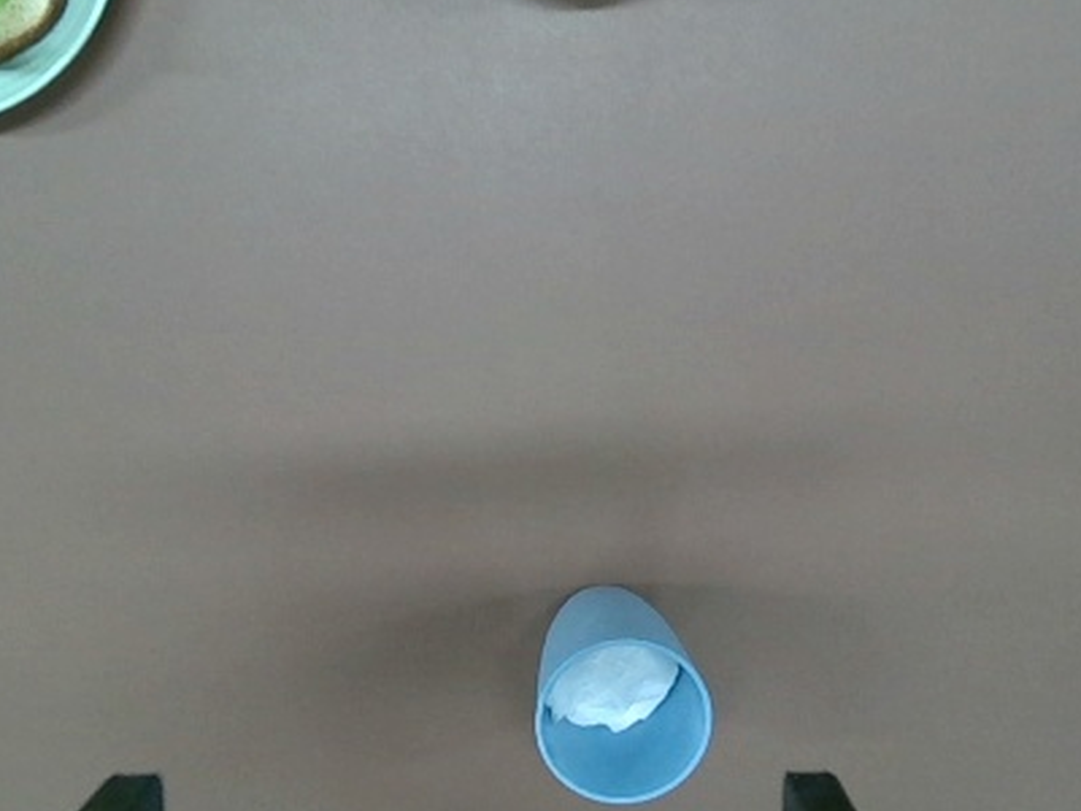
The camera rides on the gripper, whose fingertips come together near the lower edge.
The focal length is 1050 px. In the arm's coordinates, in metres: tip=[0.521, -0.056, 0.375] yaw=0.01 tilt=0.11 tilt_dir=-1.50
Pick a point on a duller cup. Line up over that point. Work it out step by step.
Duller cup: pixel (625, 693)
Spot straight below the gripper: (518, 372)
Error right in the image ≈ 0.051 m
Error up in the image ≈ -0.157 m
Image right, in the arm's axes = (cos(yaw), sin(yaw)) = (cos(0.01), sin(0.01)) = (1.000, 0.010)
Image up, in the arm's axes = (-sin(yaw), cos(yaw)) = (-0.010, 1.000)
Move = error right × image right + error up × image up = 0.051 × (1.000, 0.010) + (-0.157) × (-0.010, 1.000) = (0.053, -0.156) m
New position = tip + move = (0.521, -0.056) + (0.053, -0.156) = (0.574, -0.212) m
Length of the move = √(0.053² + (-0.156)²) = 0.165 m
Lined up before the move (within 0.02 m)? 0.165 ≥ 0.02, so no
